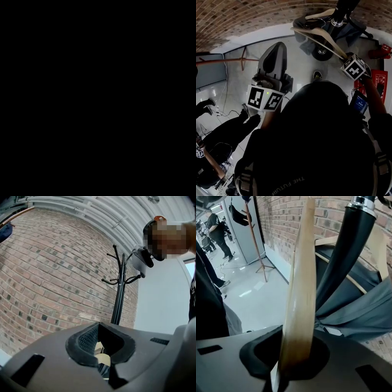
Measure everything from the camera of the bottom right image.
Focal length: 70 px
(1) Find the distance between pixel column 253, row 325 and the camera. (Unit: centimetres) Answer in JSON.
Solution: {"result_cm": 85.7}
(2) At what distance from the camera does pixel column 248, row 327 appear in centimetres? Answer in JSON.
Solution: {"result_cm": 83.9}
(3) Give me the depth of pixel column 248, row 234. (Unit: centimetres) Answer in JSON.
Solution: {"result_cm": 99.4}
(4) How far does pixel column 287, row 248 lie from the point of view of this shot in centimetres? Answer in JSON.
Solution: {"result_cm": 77.8}
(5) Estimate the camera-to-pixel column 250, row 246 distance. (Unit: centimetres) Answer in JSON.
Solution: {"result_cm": 118.3}
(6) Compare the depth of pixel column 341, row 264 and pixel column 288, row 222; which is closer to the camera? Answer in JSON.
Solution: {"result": "pixel column 341, row 264"}
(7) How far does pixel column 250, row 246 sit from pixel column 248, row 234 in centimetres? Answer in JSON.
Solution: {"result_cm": 24.4}
